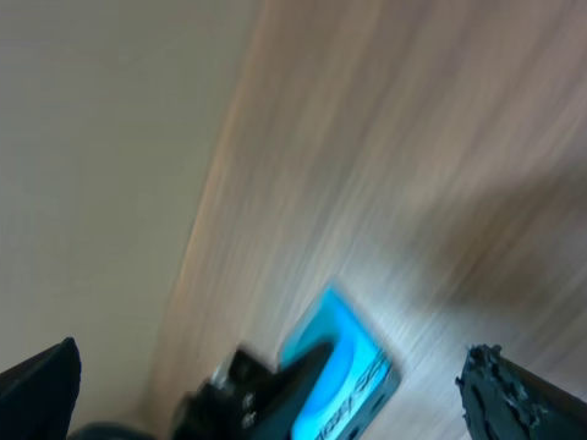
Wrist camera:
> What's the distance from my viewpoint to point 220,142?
Looking through the camera, point 220,142 is about 595 mm away.
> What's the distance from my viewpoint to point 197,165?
Looking through the camera, point 197,165 is about 603 mm away.
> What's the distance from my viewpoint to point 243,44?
Looking through the camera, point 243,44 is about 532 mm away.
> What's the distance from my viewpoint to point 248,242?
Looking through the camera, point 248,242 is about 569 mm away.
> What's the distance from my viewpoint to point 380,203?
Looking through the camera, point 380,203 is about 414 mm away.
